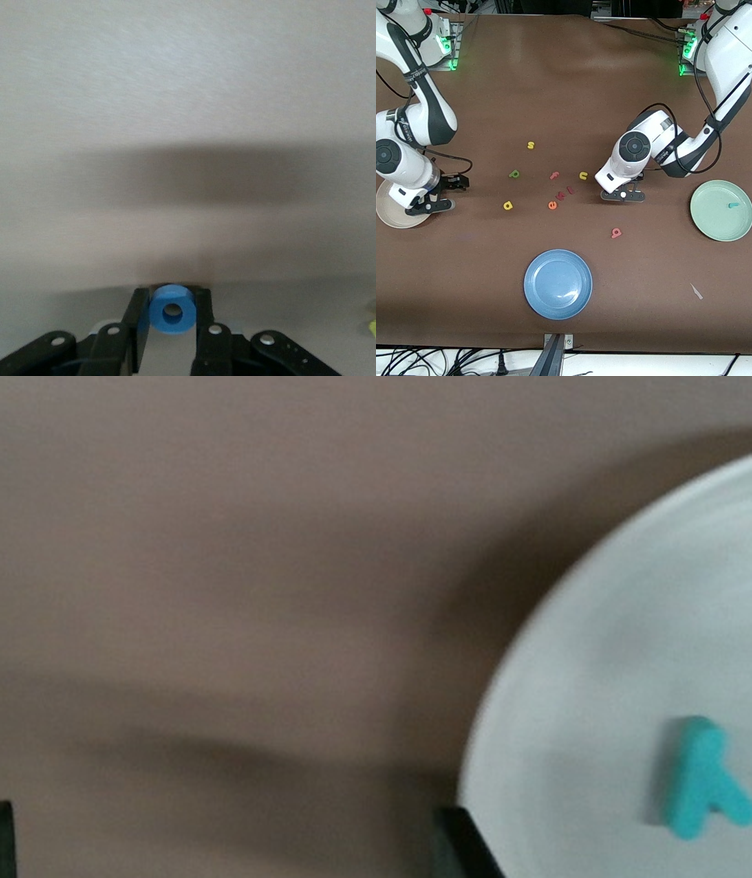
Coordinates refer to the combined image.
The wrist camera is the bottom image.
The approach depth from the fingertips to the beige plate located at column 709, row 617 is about 3.2 centimeters.
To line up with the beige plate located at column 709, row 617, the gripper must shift right.
